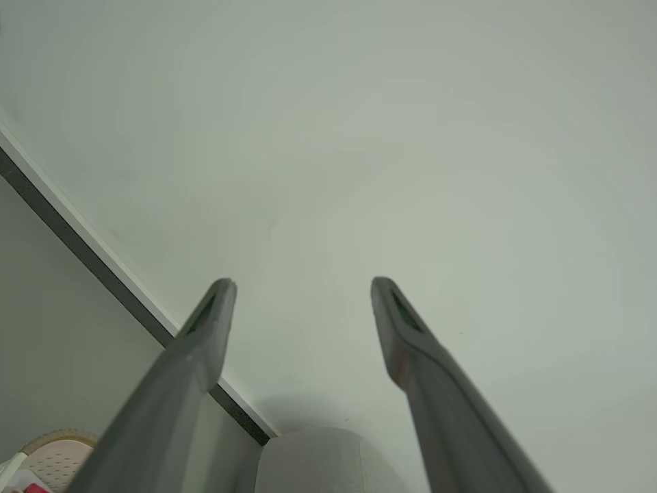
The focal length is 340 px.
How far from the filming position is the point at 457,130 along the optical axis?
0.551m

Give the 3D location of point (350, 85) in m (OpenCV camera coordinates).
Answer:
(0.033, -0.242, 0.514)

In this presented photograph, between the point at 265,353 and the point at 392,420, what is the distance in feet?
1.241

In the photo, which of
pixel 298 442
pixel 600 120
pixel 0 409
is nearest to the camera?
pixel 0 409

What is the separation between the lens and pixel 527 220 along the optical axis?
2.041 ft

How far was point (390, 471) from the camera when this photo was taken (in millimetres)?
692

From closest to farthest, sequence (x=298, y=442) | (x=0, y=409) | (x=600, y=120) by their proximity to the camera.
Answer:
(x=0, y=409)
(x=600, y=120)
(x=298, y=442)

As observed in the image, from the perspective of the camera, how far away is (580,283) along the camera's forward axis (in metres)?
0.683

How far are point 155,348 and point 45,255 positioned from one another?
28.6cm

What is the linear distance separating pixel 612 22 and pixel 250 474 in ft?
3.331

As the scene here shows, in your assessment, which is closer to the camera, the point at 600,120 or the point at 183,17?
the point at 183,17

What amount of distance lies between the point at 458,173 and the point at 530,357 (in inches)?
18.51

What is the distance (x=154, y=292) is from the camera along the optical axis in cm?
65.9

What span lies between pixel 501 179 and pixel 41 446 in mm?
728

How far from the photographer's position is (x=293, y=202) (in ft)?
1.927

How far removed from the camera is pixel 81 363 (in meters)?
0.521

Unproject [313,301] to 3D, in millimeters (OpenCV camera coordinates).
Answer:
(-30, 113, 680)

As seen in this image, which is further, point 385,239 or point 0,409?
point 385,239

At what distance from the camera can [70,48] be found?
1.525 feet

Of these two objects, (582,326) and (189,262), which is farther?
(582,326)

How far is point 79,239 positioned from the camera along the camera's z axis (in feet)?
1.960

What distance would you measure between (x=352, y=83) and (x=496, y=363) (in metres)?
0.661

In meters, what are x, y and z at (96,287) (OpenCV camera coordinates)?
(-0.466, 0.081, 0.620)
